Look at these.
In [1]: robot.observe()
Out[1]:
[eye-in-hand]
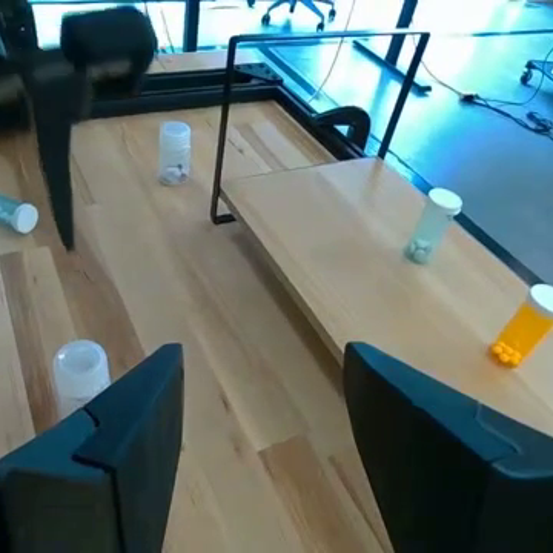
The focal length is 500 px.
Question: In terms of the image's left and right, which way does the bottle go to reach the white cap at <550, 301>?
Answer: right

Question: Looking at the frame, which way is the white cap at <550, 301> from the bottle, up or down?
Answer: down

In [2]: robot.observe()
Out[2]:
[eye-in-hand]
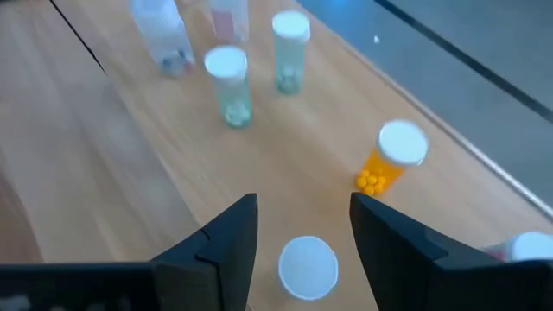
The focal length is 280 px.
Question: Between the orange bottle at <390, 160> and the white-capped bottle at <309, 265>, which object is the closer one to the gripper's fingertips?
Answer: the white-capped bottle

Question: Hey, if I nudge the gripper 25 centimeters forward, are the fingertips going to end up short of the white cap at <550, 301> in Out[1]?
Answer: no

